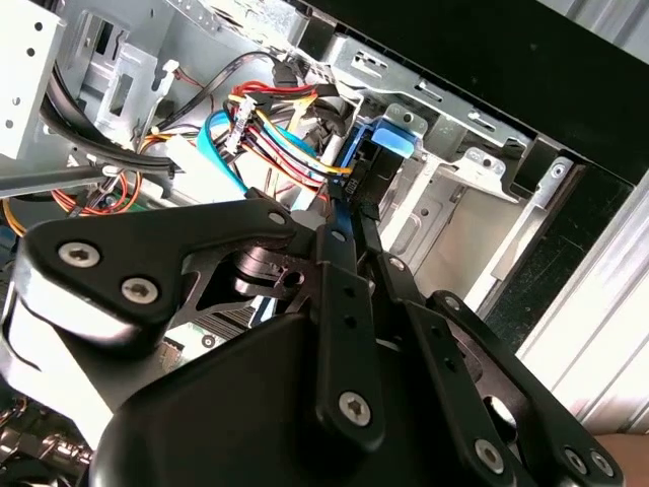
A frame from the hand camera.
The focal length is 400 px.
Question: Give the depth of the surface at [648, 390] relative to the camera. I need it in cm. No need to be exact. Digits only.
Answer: 35

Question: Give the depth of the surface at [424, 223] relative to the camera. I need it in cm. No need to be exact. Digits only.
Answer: 33

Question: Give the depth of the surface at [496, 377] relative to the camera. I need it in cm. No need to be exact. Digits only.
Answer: 10

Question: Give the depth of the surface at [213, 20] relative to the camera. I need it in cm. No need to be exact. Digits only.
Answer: 28

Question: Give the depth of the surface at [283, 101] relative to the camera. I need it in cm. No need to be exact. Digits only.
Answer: 25

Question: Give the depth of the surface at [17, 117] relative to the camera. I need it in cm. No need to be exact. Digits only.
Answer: 16

